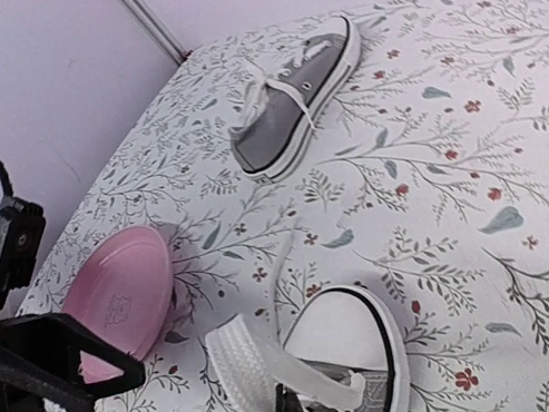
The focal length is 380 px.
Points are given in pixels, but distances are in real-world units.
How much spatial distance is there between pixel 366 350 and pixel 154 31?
0.802 m

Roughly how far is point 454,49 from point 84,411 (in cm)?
45.1

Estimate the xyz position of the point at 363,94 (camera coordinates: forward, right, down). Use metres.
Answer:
(0.397, 0.098, -0.123)

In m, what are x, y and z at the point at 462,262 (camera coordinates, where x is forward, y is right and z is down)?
(0.240, 0.131, 0.039)

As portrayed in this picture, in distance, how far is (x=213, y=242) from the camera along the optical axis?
38.5cm

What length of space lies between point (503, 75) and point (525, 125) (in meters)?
0.072

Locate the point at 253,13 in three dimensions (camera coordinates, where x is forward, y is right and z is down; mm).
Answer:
(640, -38, -354)

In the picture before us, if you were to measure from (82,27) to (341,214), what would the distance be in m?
0.671

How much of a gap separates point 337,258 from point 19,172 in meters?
0.622

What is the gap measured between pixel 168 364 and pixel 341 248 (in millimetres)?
190

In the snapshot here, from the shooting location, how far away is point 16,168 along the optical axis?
596mm

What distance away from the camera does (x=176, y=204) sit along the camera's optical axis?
46.2 centimetres

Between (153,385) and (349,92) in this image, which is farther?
(349,92)

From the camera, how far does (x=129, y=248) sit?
437mm

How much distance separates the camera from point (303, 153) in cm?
38.8

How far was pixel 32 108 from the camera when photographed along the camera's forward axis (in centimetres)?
60.5

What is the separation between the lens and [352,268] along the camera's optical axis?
28.5cm

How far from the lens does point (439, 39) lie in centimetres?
38.5

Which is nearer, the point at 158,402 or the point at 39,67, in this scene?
the point at 158,402

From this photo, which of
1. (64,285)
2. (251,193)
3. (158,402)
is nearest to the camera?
(158,402)

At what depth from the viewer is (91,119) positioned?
0.705m

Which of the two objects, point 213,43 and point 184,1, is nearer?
point 184,1

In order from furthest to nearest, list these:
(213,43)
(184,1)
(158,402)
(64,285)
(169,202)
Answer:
(213,43), (184,1), (64,285), (169,202), (158,402)
